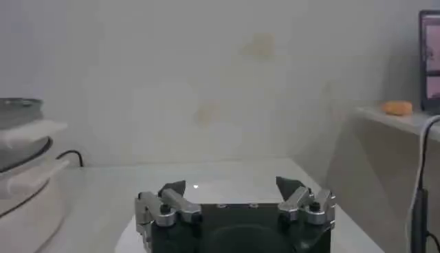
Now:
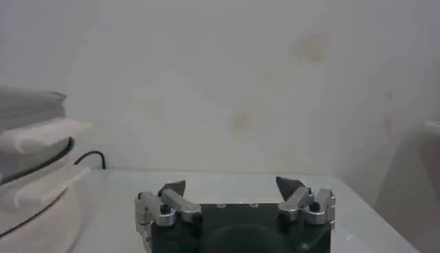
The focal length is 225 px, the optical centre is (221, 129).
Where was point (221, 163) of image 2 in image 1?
[189, 154]
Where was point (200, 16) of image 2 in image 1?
[160, 24]
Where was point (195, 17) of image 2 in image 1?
[156, 25]
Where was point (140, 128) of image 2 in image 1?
[113, 127]
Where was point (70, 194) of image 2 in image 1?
[52, 185]
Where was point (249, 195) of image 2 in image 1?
[213, 178]
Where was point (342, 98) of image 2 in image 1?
[289, 91]
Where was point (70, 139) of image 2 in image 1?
[49, 138]
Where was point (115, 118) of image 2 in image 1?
[89, 119]
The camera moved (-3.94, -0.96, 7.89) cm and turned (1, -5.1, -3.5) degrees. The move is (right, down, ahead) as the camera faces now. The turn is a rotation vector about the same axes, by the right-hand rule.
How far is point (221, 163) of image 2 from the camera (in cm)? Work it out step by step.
Same point in image 1: (189, 154)
Lens distortion: small
Without the rotation = (189, 154) rotated by (-1, 5.1, 3.5) degrees = (208, 156)
Disparity in x = 208 - 221 = -13 px
Pixels from centre = 208 - 221 = -13 px
Depth = (focal length * move right - pixels from centre * move ahead) / disparity = (225 * (-3.94) - (-13) * 7.89) / (-13) = (-886.5 - (-102.57)) / (-13) = -783.93 / (-13) = 60.3 cm
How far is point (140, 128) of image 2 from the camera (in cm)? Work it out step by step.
Same point in image 1: (113, 127)
Lens distortion: small
Without the rotation = (113, 127) rotated by (-1, 5.1, 3.5) degrees = (137, 125)
Disparity in x = 137 - 140 = -3 px, too small to triangulate
Estimated depth ≈ 57.9 cm
